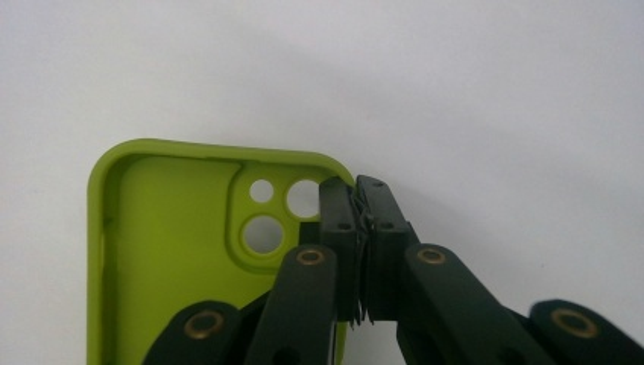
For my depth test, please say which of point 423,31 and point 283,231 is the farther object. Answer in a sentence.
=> Of point 423,31 and point 283,231, the more remote from the camera is point 423,31.
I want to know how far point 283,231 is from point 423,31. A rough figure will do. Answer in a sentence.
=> Taking depth into account, point 283,231 and point 423,31 are 5 in apart.
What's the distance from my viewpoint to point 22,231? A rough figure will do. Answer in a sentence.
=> Seen from the camera, point 22,231 lies at a depth of 6 in.
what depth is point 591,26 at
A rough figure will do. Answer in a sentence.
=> Looking through the camera, point 591,26 is about 7 in away.
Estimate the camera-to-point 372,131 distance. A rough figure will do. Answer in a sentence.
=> Looking through the camera, point 372,131 is about 7 in away.
